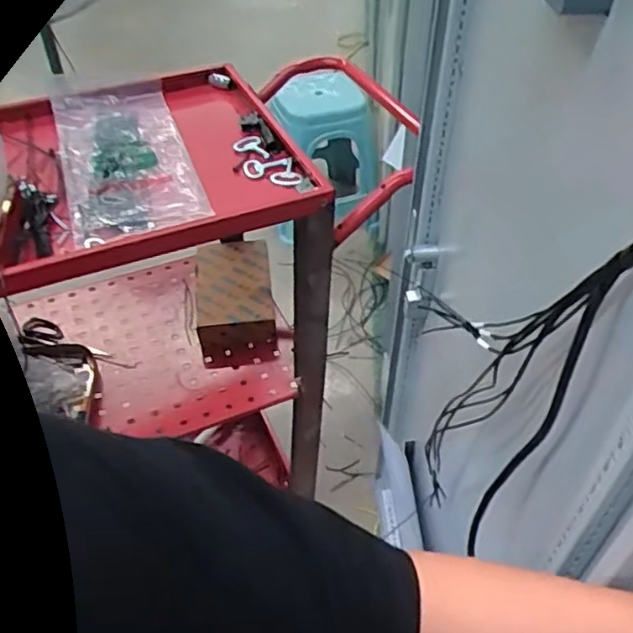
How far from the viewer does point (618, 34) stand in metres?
0.559

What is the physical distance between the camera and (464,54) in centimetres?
68.8

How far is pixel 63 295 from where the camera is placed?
3.786 feet

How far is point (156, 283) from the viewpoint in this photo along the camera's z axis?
118.1 centimetres

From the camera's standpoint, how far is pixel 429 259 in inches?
32.86

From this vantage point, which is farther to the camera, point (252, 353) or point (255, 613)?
point (252, 353)

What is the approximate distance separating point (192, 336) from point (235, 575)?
811 millimetres

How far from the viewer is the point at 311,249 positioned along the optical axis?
83.4cm

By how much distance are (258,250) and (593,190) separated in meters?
0.595

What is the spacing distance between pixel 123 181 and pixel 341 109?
114.4 cm

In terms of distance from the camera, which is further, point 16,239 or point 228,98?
point 228,98

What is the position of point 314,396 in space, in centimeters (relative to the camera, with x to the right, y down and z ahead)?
(-0.3, 13.1, 105.6)

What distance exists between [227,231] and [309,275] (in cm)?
14.8

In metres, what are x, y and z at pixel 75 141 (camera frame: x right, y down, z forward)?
(-0.334, -0.243, 0.902)

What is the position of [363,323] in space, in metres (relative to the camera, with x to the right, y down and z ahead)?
(0.136, 0.021, 1.898)

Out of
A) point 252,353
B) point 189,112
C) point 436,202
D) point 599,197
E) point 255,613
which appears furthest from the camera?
point 252,353

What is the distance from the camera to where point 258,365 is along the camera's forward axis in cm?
107.1

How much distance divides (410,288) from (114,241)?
0.397 meters

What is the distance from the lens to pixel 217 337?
107.8 cm

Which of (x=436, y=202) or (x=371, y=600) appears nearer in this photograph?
(x=371, y=600)

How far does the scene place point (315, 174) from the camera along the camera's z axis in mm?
842

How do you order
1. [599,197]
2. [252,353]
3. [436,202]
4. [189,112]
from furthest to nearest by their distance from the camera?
1. [252,353]
2. [189,112]
3. [436,202]
4. [599,197]

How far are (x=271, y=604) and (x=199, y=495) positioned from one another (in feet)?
0.203
